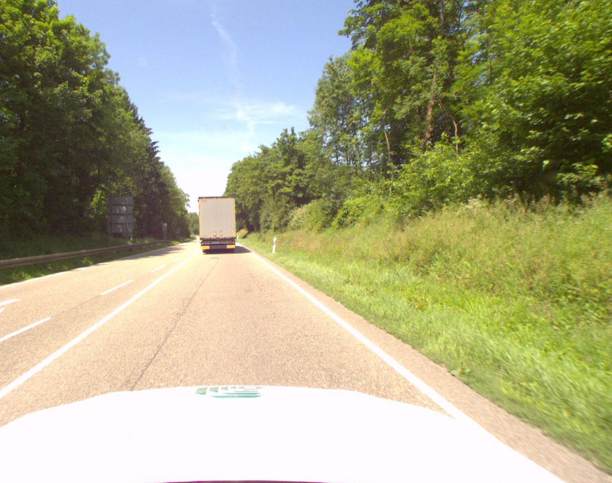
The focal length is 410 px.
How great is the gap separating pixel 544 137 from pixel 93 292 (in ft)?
36.3

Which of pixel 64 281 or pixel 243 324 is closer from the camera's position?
pixel 243 324

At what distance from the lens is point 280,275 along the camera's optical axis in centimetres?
1455

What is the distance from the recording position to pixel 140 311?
7587 millimetres

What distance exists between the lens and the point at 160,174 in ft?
225

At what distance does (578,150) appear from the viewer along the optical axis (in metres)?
10.1

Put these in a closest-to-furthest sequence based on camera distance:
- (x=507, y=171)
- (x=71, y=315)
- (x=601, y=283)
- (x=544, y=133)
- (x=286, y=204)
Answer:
(x=601, y=283) → (x=71, y=315) → (x=544, y=133) → (x=507, y=171) → (x=286, y=204)

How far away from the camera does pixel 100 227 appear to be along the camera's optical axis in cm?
3907

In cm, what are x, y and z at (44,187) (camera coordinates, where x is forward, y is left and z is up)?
(2255, 1599, 322)

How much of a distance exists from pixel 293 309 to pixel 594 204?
18.4ft

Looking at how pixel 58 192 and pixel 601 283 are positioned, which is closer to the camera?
pixel 601 283

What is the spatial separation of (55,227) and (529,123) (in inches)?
1135

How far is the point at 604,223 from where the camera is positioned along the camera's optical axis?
7954 millimetres

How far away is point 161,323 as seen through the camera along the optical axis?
666 cm

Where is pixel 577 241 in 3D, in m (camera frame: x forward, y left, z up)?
(7.55, -4.14, 0.02)

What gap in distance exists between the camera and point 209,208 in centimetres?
2712

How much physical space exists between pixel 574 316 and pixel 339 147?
3078 cm

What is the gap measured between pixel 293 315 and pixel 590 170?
20.9 ft

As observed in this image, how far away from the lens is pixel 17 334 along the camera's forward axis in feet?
18.4

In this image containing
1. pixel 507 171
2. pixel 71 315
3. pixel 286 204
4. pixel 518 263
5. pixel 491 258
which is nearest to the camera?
pixel 71 315

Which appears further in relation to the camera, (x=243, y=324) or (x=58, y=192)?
(x=58, y=192)

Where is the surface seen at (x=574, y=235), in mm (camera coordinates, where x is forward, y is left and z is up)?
(7773, -4215, 104)

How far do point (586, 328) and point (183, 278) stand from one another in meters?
10.3
